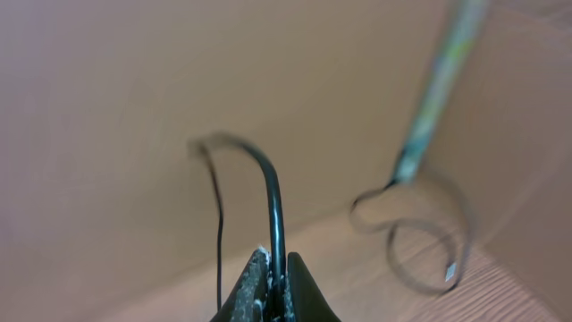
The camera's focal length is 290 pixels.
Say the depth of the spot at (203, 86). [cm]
About 36 centimetres
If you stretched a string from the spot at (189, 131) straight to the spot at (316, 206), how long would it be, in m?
About 0.35 metres
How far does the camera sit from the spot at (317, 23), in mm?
About 379 millimetres
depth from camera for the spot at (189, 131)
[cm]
About 39 centimetres
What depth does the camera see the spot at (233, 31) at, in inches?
About 13 inches
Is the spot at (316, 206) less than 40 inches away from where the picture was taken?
Yes
